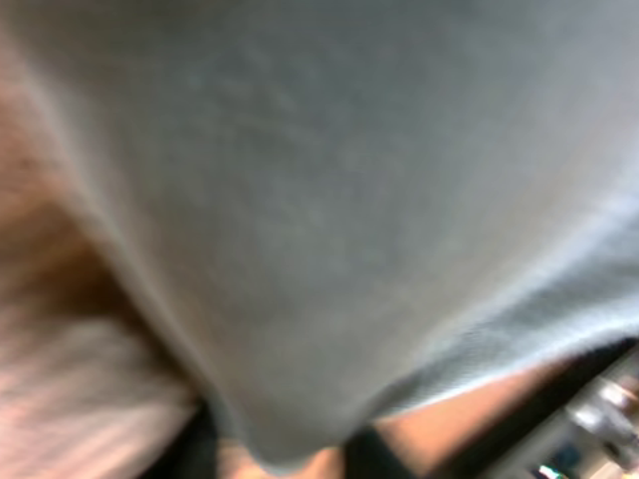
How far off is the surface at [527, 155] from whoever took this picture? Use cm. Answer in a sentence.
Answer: Measured from the camera, the surface at [527, 155] is 8.9 cm away.
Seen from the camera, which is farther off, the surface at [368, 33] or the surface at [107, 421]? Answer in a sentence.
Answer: Of the pair the surface at [368, 33] and the surface at [107, 421], the one farther out is the surface at [107, 421].
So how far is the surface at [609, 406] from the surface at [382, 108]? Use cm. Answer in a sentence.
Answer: The 3D distance between the surface at [609, 406] and the surface at [382, 108] comes to 26.6 cm.
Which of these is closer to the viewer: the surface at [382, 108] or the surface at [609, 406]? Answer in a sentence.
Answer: The surface at [382, 108] and the surface at [609, 406] differ in depth, and the closer of them is the surface at [382, 108].
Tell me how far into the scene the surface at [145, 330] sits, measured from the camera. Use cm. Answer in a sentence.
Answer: From the look of it, the surface at [145, 330] is 7.3 cm from the camera.
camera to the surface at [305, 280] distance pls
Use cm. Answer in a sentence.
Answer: Relative to the camera, the surface at [305, 280] sits at a depth of 7.7 cm.
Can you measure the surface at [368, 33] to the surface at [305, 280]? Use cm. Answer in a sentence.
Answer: Taking depth into account, the surface at [368, 33] and the surface at [305, 280] are 4.0 cm apart.
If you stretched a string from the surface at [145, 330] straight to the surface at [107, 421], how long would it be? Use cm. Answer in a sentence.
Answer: The surface at [107, 421] lies at a distance from the surface at [145, 330] of about 2.4 cm.
